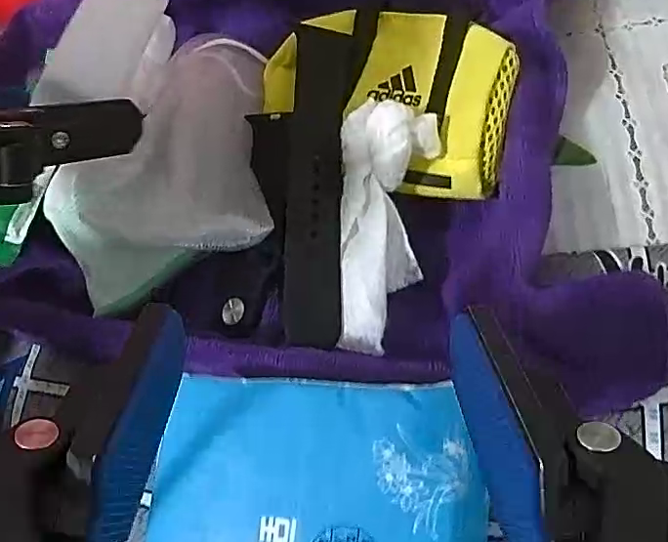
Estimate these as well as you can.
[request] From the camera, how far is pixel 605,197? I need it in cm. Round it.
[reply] 22cm
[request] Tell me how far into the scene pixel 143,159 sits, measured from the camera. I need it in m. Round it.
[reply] 0.22m
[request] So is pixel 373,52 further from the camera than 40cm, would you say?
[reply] No
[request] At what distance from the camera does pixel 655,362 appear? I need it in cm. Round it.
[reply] 17cm
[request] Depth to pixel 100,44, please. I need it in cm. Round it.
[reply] 20cm
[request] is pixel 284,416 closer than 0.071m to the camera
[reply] No
